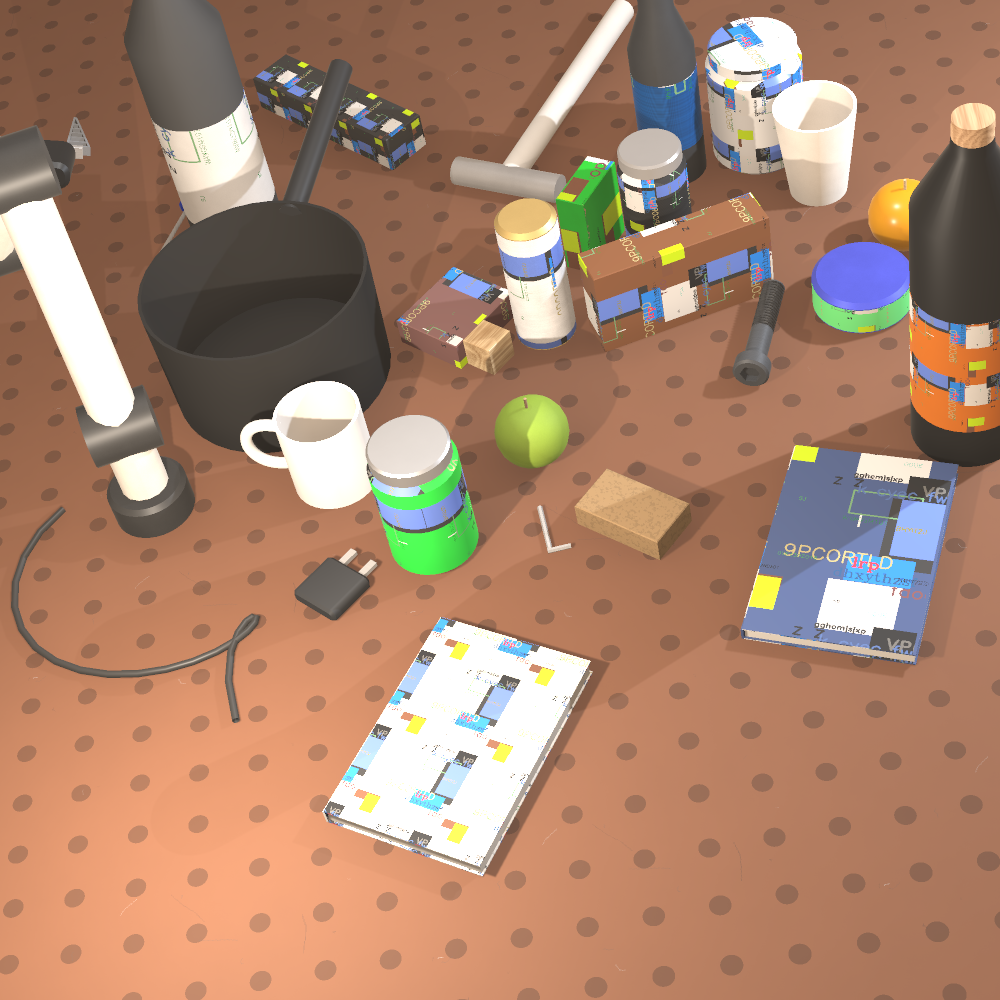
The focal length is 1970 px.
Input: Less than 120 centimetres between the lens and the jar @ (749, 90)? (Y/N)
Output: N
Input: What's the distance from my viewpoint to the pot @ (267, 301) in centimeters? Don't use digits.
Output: One hundred eighty-one centimetres
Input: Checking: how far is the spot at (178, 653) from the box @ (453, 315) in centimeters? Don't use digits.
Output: Thirty-nine centimetres
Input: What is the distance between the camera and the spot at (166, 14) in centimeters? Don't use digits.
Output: One hundred sixty-nine centimetres
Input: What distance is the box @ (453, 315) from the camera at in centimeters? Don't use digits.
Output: One hundred seventy-three centimetres
